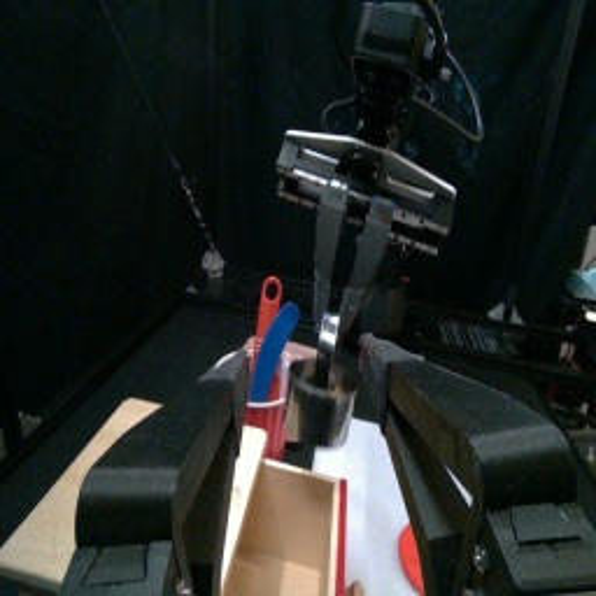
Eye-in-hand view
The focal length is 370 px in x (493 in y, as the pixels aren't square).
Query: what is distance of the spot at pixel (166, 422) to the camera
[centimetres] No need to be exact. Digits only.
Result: 9
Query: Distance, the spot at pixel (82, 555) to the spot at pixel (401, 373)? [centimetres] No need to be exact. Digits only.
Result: 8
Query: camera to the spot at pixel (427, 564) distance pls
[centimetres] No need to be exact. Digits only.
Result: 10
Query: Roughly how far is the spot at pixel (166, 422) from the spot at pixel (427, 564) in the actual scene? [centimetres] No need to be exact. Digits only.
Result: 8
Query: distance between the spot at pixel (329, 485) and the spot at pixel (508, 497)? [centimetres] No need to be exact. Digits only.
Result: 25
